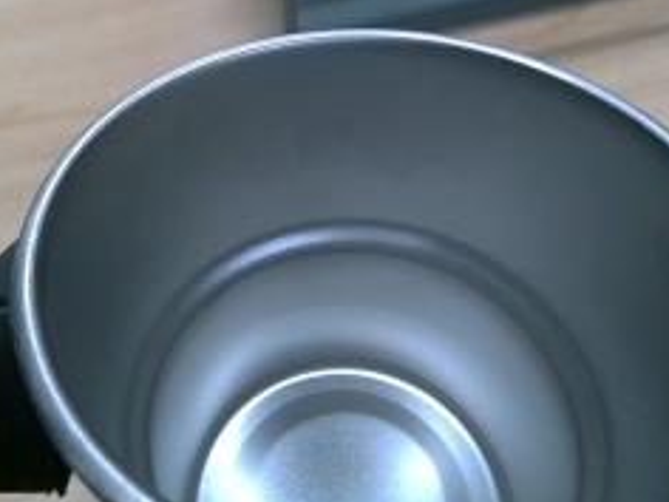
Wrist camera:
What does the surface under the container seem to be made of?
It seems to be made of light-coloured wood or a wood-look material.
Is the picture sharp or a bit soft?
The picture is a bit soft and slightly blurry.
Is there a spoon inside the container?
No, it looks empty.
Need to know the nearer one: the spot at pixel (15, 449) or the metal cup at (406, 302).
The spot at pixel (15, 449)
